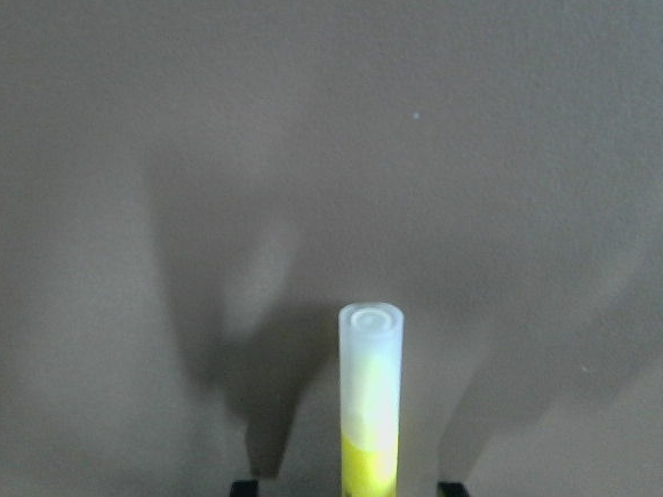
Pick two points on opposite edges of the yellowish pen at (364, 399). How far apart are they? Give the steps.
True size ≈ 1.5 cm
Edges: (341, 399), (398, 399)
Apparent size = 398 − 341 = 57 px
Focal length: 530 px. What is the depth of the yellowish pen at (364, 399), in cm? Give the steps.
Distance = focal length × true size ÷ apparent size = 530 × 1.5 ÷ 57 = 13.9 cm
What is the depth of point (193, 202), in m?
0.129
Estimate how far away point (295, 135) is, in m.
0.121
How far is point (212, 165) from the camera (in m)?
0.125
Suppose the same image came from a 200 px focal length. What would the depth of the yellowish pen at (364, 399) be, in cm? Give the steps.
Distance = focal length × true size ÷ apparent size = 200 × 1.5 ÷ 57 = 5.3 cm
